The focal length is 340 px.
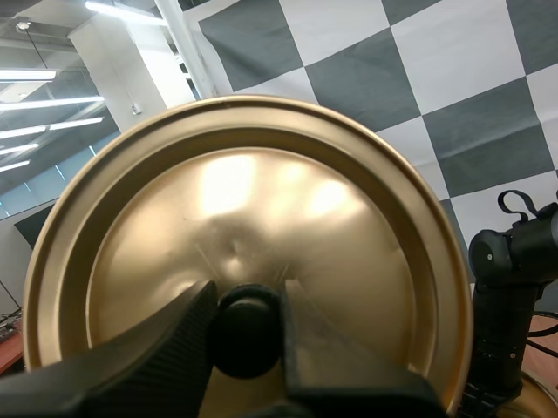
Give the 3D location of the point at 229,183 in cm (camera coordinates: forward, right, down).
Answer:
(14.9, -2.4, -1.1)

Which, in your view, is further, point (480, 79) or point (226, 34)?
point (226, 34)

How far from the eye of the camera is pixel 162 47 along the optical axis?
4359 mm

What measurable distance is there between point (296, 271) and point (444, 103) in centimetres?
51.8

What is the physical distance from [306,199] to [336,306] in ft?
0.15

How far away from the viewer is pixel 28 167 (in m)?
4.45

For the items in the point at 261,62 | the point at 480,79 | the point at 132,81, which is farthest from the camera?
the point at 132,81

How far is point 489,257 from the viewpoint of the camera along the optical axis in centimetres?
37.8

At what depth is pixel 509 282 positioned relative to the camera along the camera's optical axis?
0.37m

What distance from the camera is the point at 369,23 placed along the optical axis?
54.9 cm

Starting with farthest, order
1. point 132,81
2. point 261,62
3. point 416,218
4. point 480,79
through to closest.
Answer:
1. point 132,81
2. point 261,62
3. point 480,79
4. point 416,218

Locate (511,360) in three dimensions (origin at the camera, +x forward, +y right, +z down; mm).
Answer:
(384, 259, 174)

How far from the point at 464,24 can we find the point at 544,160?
0.807 feet

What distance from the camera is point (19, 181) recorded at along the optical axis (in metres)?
4.44

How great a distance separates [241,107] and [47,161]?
5.41m

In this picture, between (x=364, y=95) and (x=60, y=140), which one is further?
(x=60, y=140)

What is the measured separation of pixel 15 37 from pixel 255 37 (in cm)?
469.3

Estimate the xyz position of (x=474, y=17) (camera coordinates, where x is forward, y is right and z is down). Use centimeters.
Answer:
(49.9, 28.2, -28.4)

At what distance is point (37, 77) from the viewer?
3943 millimetres

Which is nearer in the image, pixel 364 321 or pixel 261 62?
pixel 364 321

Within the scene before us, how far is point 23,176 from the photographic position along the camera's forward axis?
4447 mm

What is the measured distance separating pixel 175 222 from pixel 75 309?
56 millimetres

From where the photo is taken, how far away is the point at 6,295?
235.1 cm
